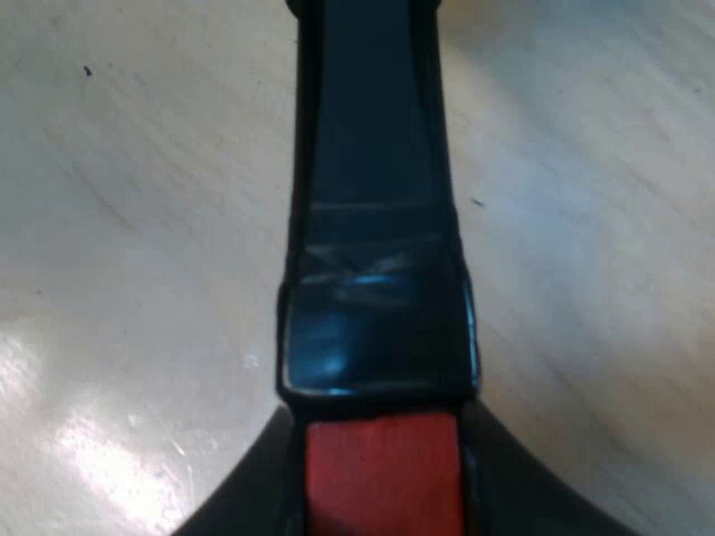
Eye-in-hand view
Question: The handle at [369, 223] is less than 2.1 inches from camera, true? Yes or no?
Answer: No.

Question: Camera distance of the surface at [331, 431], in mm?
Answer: Roughly 89 millimeters.

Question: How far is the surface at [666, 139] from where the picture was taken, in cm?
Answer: Roughly 20.6 centimeters.

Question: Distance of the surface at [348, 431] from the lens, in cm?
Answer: Roughly 9.0 centimeters.

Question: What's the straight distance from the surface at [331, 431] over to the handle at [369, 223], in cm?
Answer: Roughly 2.8 centimeters.

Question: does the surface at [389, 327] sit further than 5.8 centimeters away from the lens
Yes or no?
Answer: Yes.

